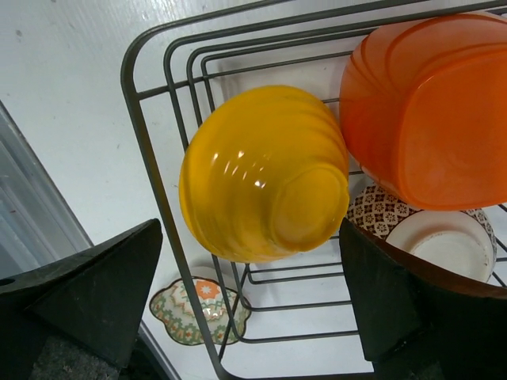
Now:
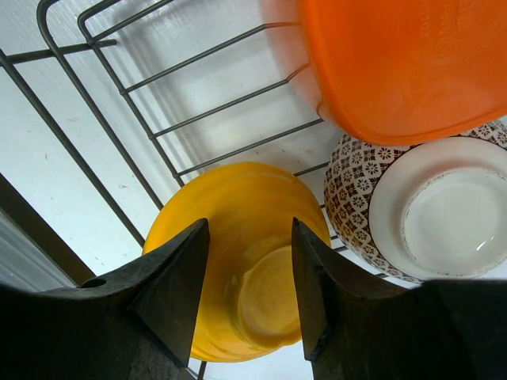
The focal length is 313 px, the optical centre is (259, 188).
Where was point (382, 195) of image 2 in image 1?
[396, 239]
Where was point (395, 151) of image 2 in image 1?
[410, 209]
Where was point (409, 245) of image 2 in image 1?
hidden
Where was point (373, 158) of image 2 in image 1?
[392, 210]
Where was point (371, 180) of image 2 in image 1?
[389, 226]
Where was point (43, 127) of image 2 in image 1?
[125, 124]
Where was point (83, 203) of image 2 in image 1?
[132, 193]
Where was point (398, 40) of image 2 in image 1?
[444, 149]
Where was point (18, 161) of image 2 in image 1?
[89, 146]
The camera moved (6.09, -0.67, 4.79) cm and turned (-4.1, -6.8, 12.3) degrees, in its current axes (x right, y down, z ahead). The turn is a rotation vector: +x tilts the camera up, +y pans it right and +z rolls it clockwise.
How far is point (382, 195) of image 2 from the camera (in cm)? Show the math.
In image 1: (396, 239)
Lens distortion: small
Corrected for the turn = (396, 239) rotated by (4.1, 6.8, -12.3) degrees = (448, 183)
Shift in x = 448 - 382 = 66 px
Pixels from centre = 448 - 259 = 189 px
Depth = (focal length * move right - pixels from centre * move ahead) / shift = (313 * 6.09 - 189 * 4.79) / 66 = (1906.17 - 905.31) / 66 = 1000.86 / 66 = 15.2 cm
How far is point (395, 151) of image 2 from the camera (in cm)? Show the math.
In image 1: (410, 209)
Lens distortion: small
Corrected for the turn = (410, 209) rotated by (4.1, 6.8, -12.3) degrees = (457, 148)
Shift in x = 457 - 395 = 62 px
Pixels from centre = 457 - 259 = 198 px
Depth = (focal length * move right - pixels from centre * move ahead) / shift = (313 * 6.09 - 198 * 4.79) / 62 = (1906.17 - 948.42) / 62 = 957.75 / 62 = 15.4 cm
